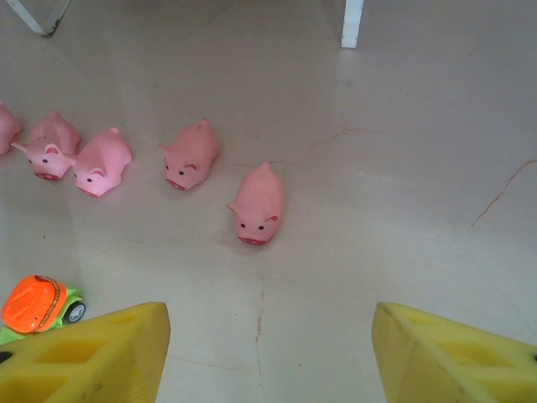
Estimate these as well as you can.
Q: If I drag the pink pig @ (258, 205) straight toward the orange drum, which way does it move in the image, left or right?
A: left
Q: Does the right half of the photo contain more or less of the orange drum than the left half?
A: less
